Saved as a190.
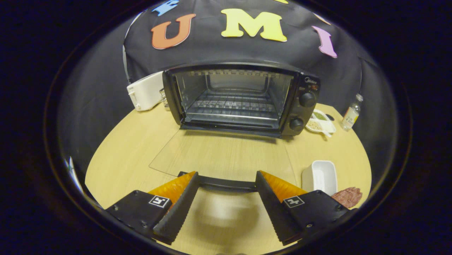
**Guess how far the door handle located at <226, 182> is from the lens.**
0.147 m

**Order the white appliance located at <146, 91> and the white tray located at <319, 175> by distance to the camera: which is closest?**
the white tray

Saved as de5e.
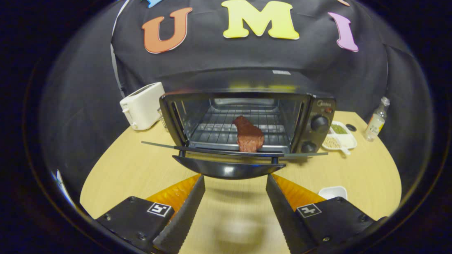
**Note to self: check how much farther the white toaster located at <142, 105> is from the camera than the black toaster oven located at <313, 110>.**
0.245 m

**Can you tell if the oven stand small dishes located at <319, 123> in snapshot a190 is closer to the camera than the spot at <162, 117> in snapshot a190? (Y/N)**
Y

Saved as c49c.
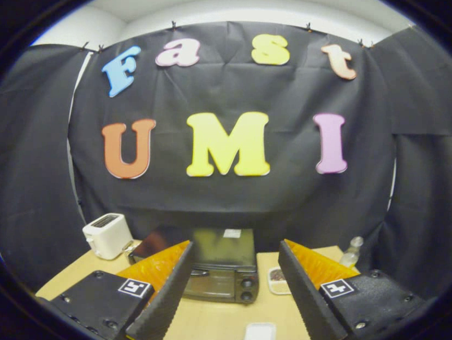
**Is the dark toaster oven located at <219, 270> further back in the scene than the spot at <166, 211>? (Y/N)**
N

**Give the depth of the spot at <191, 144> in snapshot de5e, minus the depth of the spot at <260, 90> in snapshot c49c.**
-0.372 m

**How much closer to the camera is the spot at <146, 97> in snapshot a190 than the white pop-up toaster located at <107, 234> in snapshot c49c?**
0.152 m

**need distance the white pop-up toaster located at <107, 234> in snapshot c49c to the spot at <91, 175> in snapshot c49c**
0.419 m

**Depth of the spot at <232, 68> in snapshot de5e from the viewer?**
0.545 m

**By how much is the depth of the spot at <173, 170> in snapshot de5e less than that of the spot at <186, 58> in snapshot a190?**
0.171 m

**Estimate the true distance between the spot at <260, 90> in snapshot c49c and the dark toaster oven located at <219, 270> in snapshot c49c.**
0.776 m

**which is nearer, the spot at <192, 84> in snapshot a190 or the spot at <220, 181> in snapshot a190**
the spot at <220, 181> in snapshot a190

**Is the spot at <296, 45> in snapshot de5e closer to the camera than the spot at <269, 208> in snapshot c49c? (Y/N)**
Y

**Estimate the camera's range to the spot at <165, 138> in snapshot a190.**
0.292 m

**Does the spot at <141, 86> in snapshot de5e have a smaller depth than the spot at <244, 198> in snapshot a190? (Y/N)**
N

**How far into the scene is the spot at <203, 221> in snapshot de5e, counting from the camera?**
0.187 m

